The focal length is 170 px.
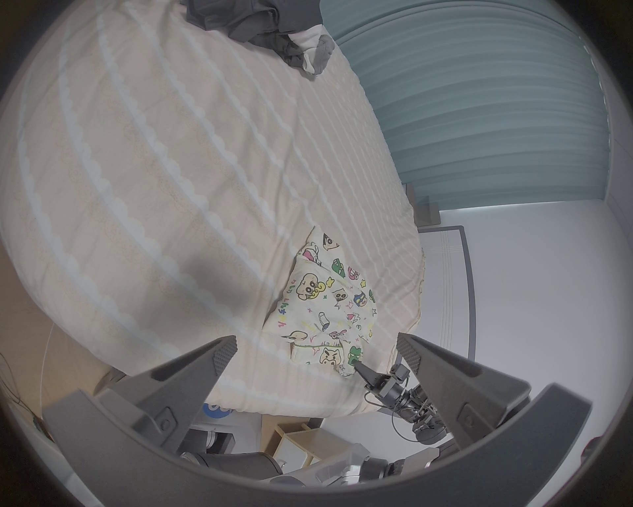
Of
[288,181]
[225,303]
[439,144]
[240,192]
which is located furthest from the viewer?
[439,144]

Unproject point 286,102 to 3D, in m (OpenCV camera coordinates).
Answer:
(-0.065, -0.332, 0.294)

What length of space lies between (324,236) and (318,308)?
0.462 ft

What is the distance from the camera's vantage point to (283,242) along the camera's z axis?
0.28m

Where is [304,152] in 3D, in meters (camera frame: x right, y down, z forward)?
(-0.024, -0.221, 0.338)

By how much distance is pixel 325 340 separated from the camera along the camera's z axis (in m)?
0.32

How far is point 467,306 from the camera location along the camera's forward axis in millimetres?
832

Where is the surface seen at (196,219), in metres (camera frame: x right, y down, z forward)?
(-0.144, -0.042, 0.178)

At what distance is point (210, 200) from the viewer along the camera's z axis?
0.628 ft

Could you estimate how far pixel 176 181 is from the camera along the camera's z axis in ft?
0.52

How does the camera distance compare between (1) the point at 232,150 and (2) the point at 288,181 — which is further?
(2) the point at 288,181

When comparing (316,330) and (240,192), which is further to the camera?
(316,330)

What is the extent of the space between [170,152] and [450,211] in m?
2.00

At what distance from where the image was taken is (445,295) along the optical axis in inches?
37.80

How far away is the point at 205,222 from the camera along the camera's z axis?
0.612 ft

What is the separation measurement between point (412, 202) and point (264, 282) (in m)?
1.68

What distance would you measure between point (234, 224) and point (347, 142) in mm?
498

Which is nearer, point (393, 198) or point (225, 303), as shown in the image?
point (225, 303)

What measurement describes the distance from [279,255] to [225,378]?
20.1cm

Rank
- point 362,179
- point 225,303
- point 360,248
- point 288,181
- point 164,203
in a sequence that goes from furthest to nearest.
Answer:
point 362,179 → point 360,248 → point 288,181 → point 225,303 → point 164,203

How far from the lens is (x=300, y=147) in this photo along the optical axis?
1.073ft

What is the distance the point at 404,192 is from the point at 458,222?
2.205 feet

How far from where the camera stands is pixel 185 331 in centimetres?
15.9
